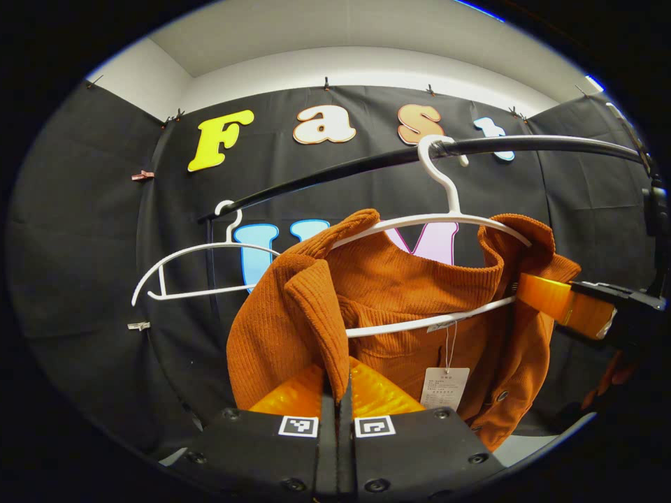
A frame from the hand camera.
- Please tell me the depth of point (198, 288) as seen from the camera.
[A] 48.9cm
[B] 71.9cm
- [B]
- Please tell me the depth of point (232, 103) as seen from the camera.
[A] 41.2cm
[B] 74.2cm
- [B]
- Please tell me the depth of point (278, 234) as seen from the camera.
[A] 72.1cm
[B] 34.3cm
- [A]
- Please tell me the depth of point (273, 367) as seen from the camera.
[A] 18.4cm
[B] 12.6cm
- [B]
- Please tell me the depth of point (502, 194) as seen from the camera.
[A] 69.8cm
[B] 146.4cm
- [A]
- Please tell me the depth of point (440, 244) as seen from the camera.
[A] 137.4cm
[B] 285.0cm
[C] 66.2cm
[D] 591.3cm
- [C]
